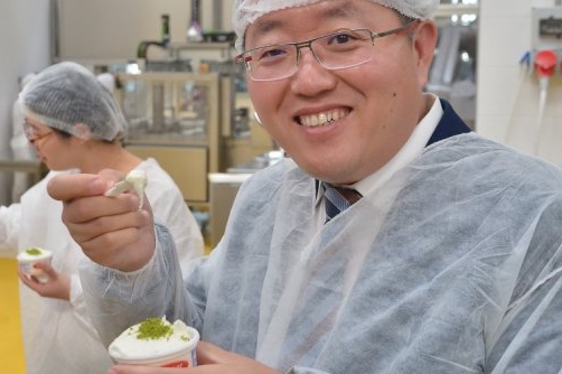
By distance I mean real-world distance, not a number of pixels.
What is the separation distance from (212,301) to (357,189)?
0.34 metres

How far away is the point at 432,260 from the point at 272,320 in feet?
0.84

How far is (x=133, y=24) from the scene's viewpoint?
19.5ft

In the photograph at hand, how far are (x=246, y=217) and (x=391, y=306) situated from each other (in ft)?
1.20

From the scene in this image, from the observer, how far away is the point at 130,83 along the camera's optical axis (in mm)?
4992

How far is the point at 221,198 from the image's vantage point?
3.10 meters

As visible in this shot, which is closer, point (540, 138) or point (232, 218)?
point (232, 218)

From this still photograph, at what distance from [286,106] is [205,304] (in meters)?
0.45

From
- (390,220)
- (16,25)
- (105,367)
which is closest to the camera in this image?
(390,220)

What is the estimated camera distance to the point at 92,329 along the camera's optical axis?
1749 mm

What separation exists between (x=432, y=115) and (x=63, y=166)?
4.27 feet

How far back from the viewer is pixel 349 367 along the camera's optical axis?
0.94 m

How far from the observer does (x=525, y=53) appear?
9.04ft

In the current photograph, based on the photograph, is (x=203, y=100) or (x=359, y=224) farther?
(x=203, y=100)

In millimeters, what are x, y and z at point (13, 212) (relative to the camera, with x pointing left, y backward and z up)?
(781, -2121, -74)

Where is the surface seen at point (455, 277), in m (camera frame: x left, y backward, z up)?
(-0.21, -0.91, -0.11)

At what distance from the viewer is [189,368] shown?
0.82m

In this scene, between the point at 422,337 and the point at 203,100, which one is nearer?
the point at 422,337

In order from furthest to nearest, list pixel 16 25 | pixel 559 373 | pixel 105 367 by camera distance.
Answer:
pixel 16 25 → pixel 105 367 → pixel 559 373

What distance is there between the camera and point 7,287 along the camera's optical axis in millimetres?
4072

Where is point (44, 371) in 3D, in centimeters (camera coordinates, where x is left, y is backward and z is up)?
(58, -178, -45)

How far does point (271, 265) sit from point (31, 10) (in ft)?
18.0

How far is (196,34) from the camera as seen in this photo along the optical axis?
522 cm
